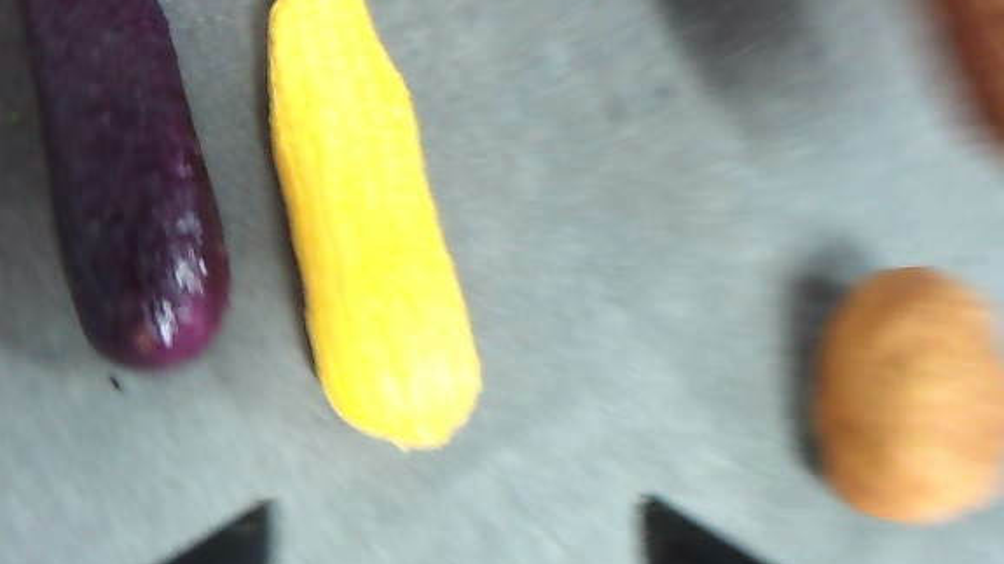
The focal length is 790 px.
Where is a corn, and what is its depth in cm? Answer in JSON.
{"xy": [371, 215], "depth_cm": 22.3}
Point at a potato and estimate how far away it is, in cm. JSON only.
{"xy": [910, 393], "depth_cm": 27.2}
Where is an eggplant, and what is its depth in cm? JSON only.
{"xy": [123, 156], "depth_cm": 20.2}
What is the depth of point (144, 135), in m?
0.204
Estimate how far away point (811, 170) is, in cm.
32.7
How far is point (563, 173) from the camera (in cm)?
28.4
